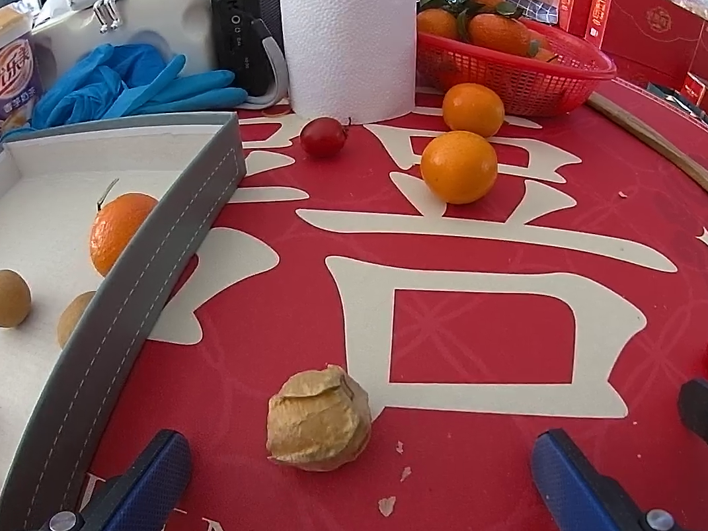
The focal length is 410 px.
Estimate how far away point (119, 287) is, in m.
0.11
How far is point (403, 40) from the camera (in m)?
0.19
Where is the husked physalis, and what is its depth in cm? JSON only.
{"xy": [318, 418], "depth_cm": 9.6}
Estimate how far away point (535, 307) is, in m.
0.14
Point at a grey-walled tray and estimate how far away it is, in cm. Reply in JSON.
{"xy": [152, 258], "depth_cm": 12.9}
